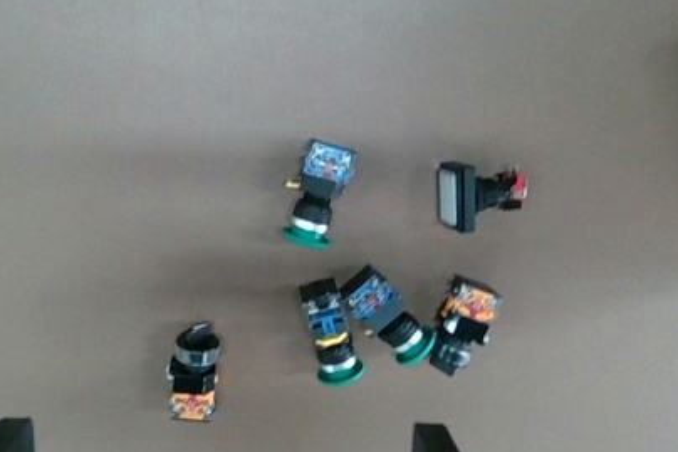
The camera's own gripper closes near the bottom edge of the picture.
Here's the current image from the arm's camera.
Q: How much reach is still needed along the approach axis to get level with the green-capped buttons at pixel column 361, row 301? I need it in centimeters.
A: Approximately 33.1 centimeters.
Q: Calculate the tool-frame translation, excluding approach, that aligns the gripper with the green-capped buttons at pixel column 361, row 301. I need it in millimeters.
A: Move 82 millimeters to the right and 56 millimeters down.
